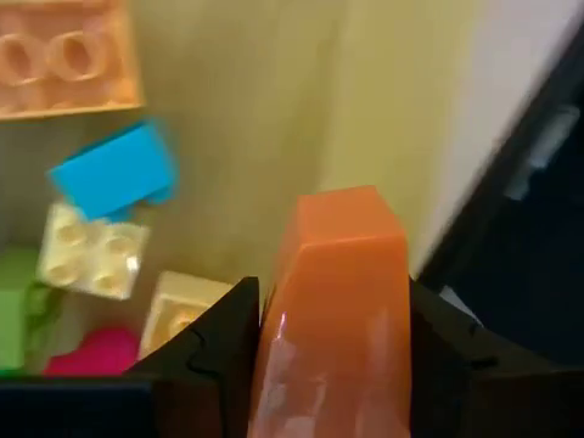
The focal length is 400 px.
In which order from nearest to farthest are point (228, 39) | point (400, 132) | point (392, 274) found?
point (392, 274) → point (228, 39) → point (400, 132)

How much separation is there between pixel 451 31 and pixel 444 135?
4.2cm

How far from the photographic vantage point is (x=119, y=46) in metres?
0.115

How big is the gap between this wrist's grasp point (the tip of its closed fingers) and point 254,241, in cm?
7.0

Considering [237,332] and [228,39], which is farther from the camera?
[228,39]

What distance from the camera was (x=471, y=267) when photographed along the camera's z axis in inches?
8.13

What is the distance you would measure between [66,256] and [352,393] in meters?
0.107

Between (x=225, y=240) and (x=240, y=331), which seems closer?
(x=240, y=331)

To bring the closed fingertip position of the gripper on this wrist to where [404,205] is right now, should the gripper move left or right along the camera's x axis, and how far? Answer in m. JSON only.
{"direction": "right", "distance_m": 0.045}

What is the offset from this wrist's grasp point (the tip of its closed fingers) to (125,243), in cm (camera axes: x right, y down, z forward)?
(-6.6, -1.1, 2.8)

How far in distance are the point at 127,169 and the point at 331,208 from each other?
0.069 metres

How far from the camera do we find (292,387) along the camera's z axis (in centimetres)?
7.7

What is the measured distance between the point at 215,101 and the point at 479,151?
121mm

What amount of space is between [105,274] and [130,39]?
8.3cm

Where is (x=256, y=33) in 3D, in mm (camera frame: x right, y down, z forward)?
(-13, -67, 143)

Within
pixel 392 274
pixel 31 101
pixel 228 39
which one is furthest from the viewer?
pixel 228 39

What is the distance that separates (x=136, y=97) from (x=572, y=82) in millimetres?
183

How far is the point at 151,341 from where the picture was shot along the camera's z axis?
0.504 feet

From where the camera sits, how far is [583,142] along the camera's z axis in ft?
0.624

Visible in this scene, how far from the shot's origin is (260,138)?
15.8cm

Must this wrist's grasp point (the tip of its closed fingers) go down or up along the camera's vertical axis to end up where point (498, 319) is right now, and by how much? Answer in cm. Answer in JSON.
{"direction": "down", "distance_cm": 3.6}

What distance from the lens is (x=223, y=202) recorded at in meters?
0.165

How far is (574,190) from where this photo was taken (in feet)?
0.656

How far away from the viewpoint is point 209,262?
0.174 meters

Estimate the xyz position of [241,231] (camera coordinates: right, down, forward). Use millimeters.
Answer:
(-22, 6, 172)

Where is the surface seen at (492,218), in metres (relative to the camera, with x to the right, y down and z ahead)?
(0.099, 0.000, 0.197)

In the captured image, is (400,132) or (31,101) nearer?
(31,101)
